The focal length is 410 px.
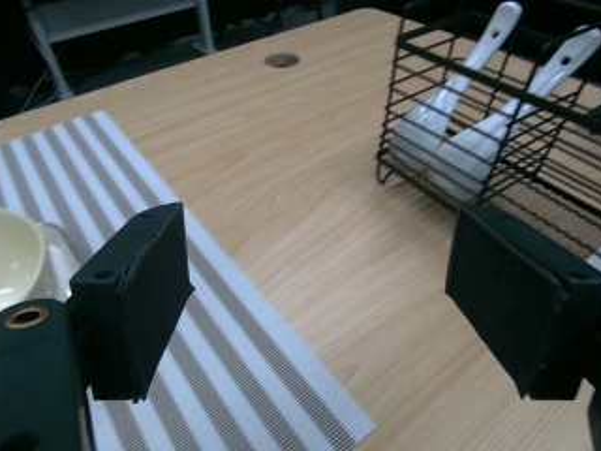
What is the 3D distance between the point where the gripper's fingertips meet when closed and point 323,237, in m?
0.211

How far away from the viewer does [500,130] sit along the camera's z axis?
0.276 metres

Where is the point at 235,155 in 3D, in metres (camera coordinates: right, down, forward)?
(-0.065, -0.070, 0.405)

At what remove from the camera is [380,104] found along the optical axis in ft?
1.548

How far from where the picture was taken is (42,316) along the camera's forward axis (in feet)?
0.218

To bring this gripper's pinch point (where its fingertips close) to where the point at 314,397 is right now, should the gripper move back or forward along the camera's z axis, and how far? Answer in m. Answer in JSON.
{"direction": "forward", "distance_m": 0.122}

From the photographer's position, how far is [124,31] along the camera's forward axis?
83.02 inches

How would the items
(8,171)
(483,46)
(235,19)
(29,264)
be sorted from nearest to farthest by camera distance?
(29,264) → (483,46) → (8,171) → (235,19)

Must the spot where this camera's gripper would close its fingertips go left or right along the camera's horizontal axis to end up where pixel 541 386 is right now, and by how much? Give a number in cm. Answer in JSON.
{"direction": "right", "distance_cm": 3.8}

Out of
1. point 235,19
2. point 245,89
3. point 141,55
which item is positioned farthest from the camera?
point 235,19

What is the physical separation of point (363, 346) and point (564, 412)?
11.3cm

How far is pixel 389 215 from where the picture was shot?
1.117 feet

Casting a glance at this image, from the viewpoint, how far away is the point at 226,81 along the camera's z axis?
0.522m

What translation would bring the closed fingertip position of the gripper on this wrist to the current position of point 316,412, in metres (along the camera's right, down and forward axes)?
(0.003, 0.103, 0.116)

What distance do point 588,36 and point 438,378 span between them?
0.224 m

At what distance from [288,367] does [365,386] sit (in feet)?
0.153

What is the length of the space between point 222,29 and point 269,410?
97.51 inches

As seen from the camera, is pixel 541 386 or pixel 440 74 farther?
pixel 440 74

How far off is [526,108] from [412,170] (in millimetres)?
86

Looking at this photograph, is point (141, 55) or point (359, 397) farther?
point (141, 55)

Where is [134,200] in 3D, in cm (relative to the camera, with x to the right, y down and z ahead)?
(-14.9, -2.3, 35.9)

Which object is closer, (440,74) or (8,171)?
(8,171)

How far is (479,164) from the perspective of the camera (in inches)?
10.80

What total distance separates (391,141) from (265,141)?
14.2 cm

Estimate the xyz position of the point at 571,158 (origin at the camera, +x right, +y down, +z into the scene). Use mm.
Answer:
(261, -64, 398)

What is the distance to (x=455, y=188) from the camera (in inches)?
11.57

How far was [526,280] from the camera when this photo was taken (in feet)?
0.252
